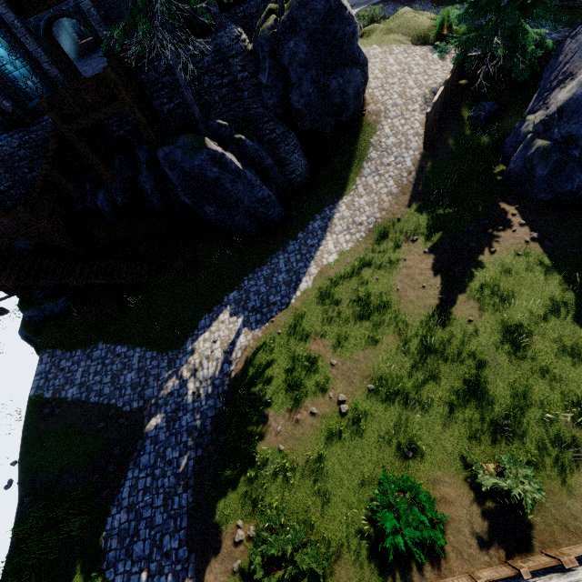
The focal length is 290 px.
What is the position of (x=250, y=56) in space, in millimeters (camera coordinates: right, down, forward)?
(-1985, -11486, 14273)

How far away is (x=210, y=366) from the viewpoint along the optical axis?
13.4 meters

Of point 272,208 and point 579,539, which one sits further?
point 272,208

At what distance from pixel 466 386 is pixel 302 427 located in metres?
5.99

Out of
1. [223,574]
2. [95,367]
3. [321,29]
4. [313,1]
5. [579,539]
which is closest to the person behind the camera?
[579,539]

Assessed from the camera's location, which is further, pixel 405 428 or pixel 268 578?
pixel 405 428

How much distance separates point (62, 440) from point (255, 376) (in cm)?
905

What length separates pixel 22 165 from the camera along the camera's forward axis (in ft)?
51.2

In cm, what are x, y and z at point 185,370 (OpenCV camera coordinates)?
(-496, 373, 1363)

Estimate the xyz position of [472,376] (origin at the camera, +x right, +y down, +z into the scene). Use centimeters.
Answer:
(614, 291, 985)

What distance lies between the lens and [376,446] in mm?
9883

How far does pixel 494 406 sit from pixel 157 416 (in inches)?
510

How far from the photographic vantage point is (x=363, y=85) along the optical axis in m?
17.0

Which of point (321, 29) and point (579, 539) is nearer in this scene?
point (579, 539)

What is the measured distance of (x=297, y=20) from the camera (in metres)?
12.0

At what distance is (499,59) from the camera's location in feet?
56.4

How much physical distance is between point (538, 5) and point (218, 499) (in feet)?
77.5

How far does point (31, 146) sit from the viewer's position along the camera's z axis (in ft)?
49.6

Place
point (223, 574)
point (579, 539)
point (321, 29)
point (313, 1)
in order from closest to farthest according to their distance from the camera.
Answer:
1. point (579, 539)
2. point (223, 574)
3. point (313, 1)
4. point (321, 29)

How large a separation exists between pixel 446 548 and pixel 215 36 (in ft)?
70.4

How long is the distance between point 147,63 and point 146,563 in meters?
20.7

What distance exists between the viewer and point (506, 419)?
30.1ft

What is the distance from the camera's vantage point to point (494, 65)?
683 inches
